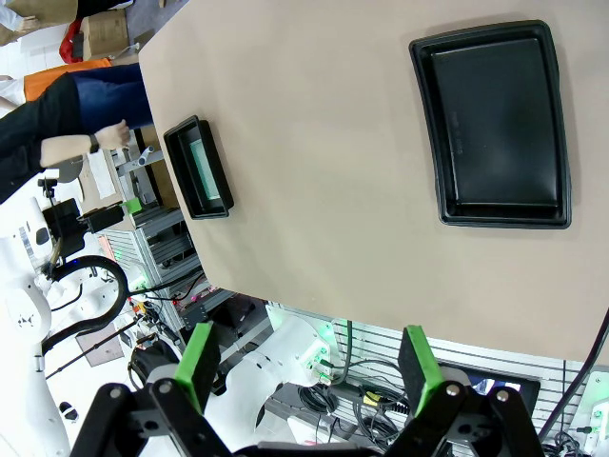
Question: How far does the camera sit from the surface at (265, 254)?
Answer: About 0.622m.

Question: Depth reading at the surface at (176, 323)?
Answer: About 1.742m.

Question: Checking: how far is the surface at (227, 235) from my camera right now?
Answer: About 0.678m.

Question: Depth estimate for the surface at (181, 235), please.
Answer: About 2.299m.

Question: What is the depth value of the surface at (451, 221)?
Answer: About 0.331m.

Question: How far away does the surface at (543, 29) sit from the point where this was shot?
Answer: About 0.193m.

